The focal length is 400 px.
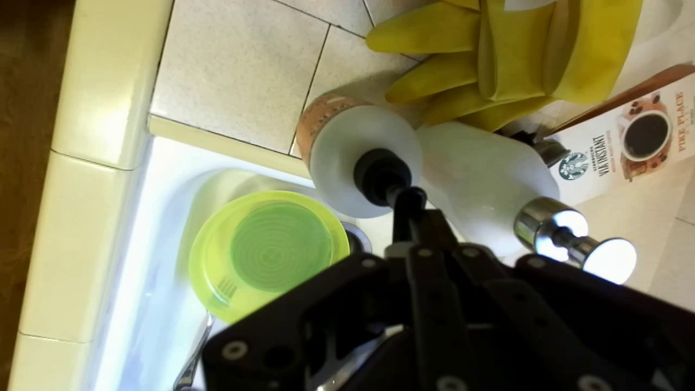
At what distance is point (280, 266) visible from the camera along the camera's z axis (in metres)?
0.491

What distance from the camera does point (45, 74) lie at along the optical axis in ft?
3.332

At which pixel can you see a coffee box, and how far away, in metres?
(641, 130), 0.366 metres

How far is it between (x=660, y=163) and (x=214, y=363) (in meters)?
0.447

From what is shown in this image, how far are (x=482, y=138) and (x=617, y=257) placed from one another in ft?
0.373

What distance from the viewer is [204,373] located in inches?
3.12

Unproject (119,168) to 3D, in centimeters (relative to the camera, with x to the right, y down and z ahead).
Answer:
(-17.2, -2.1, 29.7)

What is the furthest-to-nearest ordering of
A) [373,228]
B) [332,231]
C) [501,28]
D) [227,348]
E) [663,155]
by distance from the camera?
[373,228], [332,231], [663,155], [501,28], [227,348]

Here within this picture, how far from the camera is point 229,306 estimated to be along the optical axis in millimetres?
482

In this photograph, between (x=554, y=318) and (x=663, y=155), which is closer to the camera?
(x=554, y=318)

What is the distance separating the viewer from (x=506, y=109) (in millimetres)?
311

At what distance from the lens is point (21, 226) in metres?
1.124

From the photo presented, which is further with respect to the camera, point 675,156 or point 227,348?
point 675,156

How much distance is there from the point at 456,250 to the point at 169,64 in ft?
0.834

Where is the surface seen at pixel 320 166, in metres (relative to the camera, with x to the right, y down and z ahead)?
(-0.017, -0.017, 0.222)

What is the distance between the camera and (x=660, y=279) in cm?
43.4

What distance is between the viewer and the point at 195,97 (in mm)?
299

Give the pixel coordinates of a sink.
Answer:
(146, 293)

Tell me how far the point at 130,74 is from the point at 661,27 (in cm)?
41.8

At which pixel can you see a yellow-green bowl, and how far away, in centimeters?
[209, 256], 46.2 centimeters
